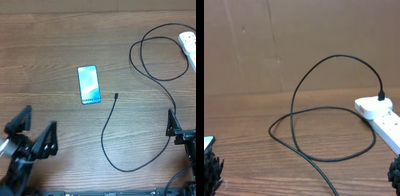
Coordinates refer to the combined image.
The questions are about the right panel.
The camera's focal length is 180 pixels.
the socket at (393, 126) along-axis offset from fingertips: 23.2 cm.
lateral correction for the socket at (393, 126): Right by 16.9 cm.
